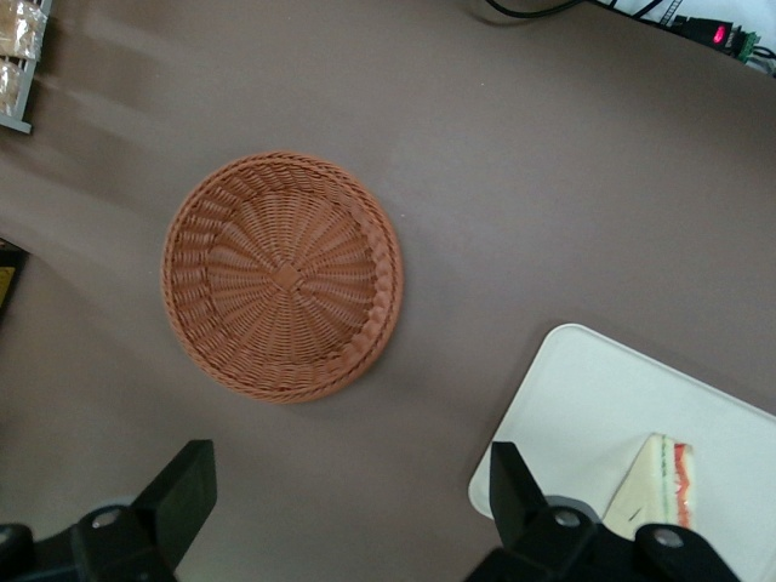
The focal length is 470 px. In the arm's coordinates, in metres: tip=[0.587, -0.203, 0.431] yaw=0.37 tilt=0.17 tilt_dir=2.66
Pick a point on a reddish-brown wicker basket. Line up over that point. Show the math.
Reddish-brown wicker basket: pixel (283, 277)
Spot straight below the gripper: (418, 324)
Gap right in the image ≈ -0.167 m
Gap up in the image ≈ 0.062 m
Image right, in the arm's axes = (cos(yaw), sin(yaw)) = (cos(0.37), sin(0.37)) = (0.932, 0.362)
Image up, in the arm's axes = (-sin(yaw), cos(yaw)) = (-0.362, 0.932)
Move = gap right * image right + gap up * image up = -0.167 * (0.932, 0.362) + 0.062 * (-0.362, 0.932) = (-0.178, -0.003) m
Target = tip + move = (0.587, -0.203) + (-0.178, -0.003) = (0.409, -0.206) m
Length of the move = sqrt((-0.178)^2 + (-0.003)^2) = 0.178 m
Already lined up (within 0.02 m)? 0.178 >= 0.02, so no
